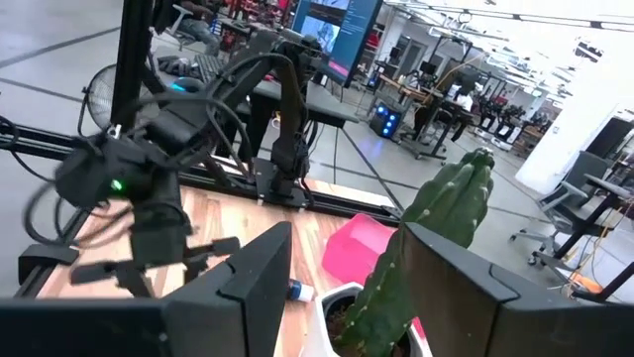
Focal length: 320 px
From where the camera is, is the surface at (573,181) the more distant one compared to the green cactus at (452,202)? yes
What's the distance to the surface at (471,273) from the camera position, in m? 0.069 meters
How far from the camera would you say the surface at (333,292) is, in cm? 40.6 centimeters
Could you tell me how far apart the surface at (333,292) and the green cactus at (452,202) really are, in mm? 195 millimeters
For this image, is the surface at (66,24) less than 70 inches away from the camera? no
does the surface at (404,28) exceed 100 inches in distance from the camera yes
